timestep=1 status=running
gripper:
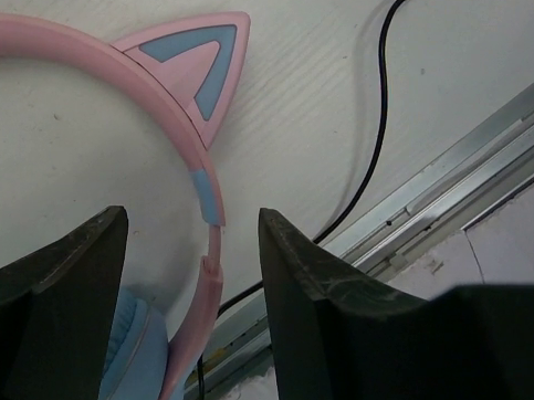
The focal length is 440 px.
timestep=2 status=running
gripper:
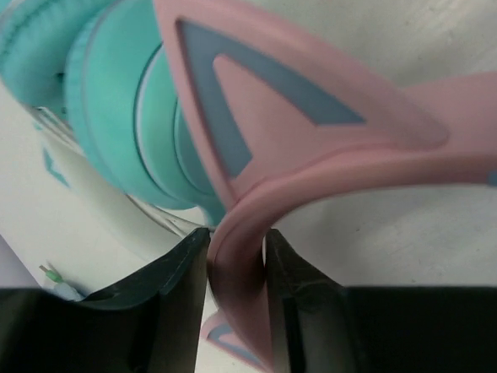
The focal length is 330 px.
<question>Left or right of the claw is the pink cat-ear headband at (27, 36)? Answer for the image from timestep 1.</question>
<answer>left</answer>
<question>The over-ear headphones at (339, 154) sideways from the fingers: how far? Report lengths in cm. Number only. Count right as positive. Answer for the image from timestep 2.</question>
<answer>2.7</answer>
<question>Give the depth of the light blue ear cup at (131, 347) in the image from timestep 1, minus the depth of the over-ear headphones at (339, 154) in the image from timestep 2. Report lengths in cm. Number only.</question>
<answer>9.1</answer>
